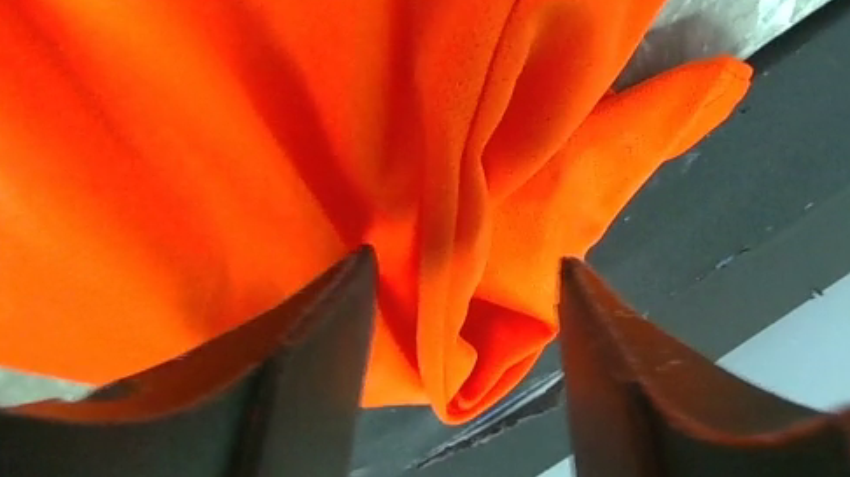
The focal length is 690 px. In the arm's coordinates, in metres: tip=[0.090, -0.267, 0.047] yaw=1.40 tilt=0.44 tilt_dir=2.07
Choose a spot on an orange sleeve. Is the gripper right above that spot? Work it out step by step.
Orange sleeve: at (275, 16)
Where the gripper would land: (460, 259)
Gap right in the picture ≈ -0.029 m
Gap up in the picture ≈ 0.051 m
Picture right, in the arm's axes = (cos(yaw), sin(yaw)) = (cos(1.40), sin(1.40)) = (0.170, 0.985)
Picture up, in the arm's axes = (-sin(yaw), cos(yaw)) = (-0.985, 0.170)
Move = gap right × picture right + gap up × picture up = -0.029 × (0.170, 0.985) + 0.051 × (-0.985, 0.170) = (-0.055, -0.020) m
New position = tip + move = (0.090, -0.267) + (-0.055, -0.020) = (0.035, -0.287) m
Length of the move = √((-0.055)² + (-0.020)²) = 0.059 m
Lined up (within 0.02 m)? 0.059 ≥ 0.02, so no
